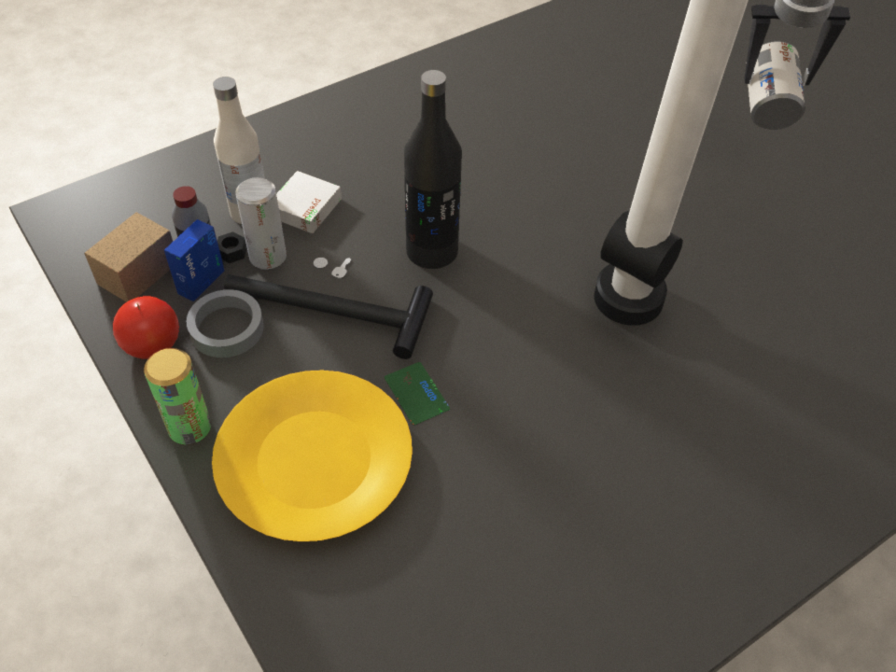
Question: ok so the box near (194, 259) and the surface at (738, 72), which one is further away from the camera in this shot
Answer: The surface at (738, 72)

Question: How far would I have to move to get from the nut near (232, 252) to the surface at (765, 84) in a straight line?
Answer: Approx. 0.80m

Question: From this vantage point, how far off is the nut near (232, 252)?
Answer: Approx. 1.33m

